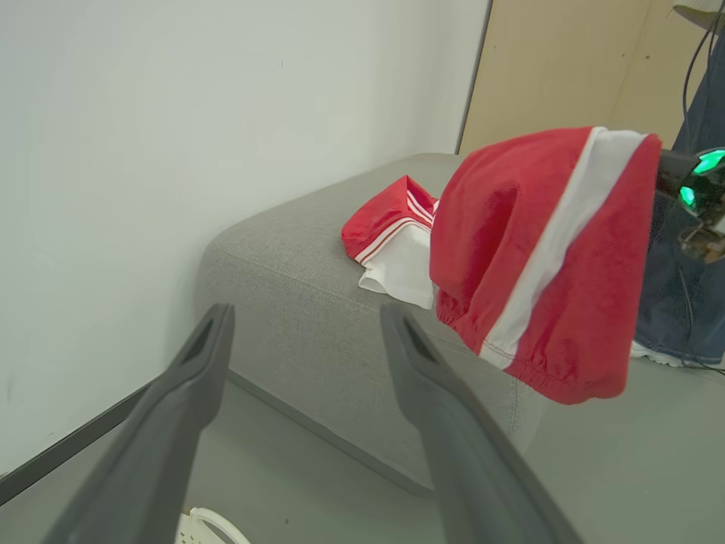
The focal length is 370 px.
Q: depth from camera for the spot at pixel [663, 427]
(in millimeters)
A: 839 millimeters
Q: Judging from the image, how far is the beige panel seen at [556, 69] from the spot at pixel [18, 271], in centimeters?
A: 185.9 centimeters
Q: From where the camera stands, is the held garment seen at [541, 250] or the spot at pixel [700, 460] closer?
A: The held garment seen at [541, 250]
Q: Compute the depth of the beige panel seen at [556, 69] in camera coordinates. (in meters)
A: 1.545 meters
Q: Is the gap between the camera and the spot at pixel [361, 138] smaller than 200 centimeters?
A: Yep
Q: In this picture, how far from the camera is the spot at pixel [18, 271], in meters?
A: 0.408 meters
